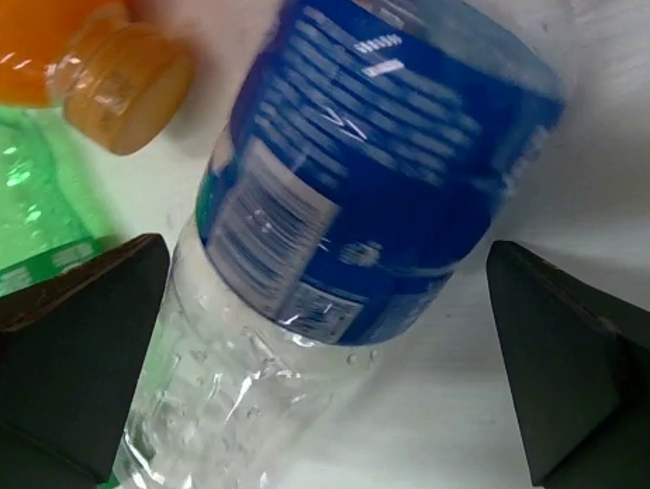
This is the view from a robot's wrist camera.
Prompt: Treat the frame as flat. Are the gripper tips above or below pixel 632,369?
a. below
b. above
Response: b

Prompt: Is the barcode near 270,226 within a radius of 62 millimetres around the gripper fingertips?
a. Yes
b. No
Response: a

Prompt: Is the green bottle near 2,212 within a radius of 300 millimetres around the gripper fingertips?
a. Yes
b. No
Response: a

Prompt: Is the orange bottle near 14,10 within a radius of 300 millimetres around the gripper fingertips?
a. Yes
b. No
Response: a

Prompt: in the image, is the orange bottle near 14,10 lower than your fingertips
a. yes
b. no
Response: b

